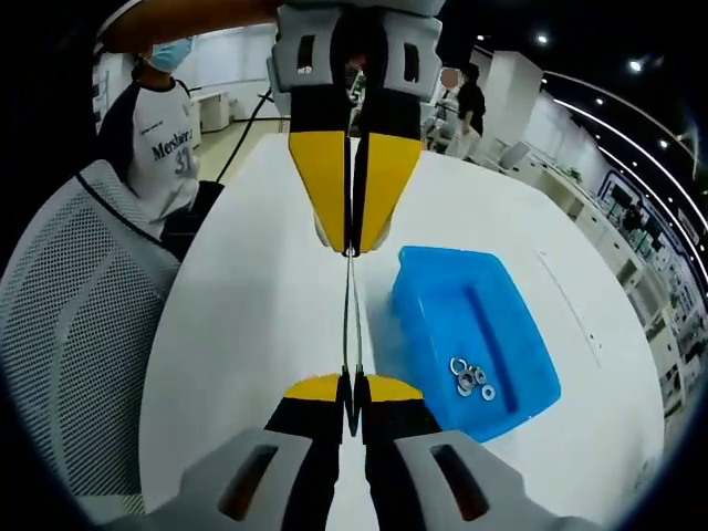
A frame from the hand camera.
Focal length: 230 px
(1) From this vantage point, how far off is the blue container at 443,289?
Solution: 24.5 cm
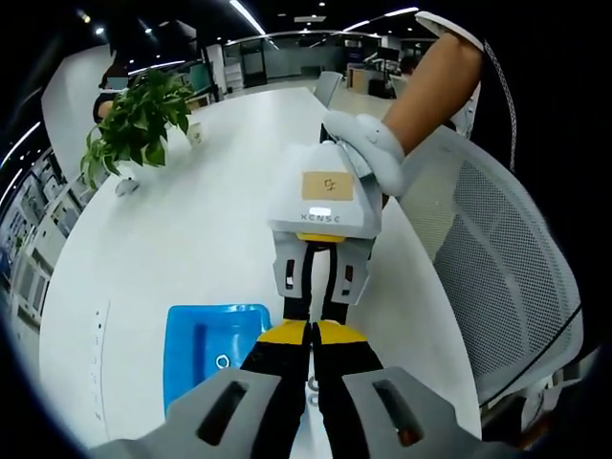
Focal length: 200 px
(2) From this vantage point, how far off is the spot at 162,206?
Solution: 38.9 cm
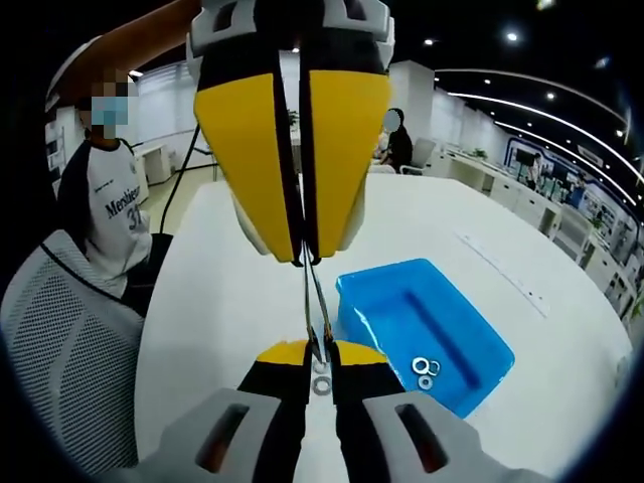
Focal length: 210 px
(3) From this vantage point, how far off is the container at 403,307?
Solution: 23.7 cm
